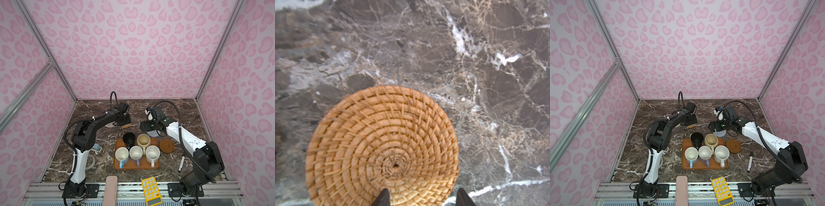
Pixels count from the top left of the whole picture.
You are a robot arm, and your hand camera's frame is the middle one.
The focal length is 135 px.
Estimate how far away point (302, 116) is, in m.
0.082
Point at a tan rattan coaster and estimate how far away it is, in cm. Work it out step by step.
Pixel: (380, 157)
Endpoints: (306, 154), (458, 167)
Apparent size = sqrt((458 - 306)^2 + (167 - 154)^2) = 153 px
Actual size: about 10.1 cm
Distance = focal length * actual size / apparent size = 135 * 10.1 / 153 = 8.9 cm
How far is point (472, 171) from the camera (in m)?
0.122
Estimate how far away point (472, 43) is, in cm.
10.6
